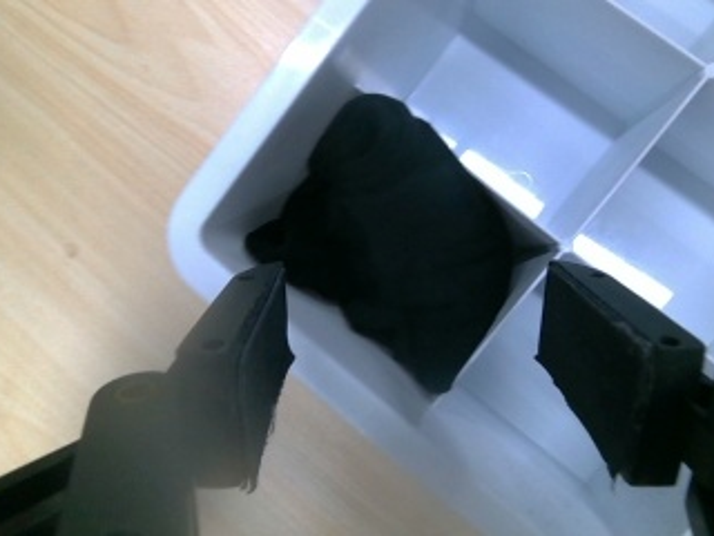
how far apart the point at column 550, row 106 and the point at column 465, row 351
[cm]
10.4 cm.

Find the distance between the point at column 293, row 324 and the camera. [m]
0.106 m.

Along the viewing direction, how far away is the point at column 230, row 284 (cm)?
9.0 cm.

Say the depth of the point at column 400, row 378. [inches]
5.2 in.

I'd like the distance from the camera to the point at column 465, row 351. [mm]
137 mm.

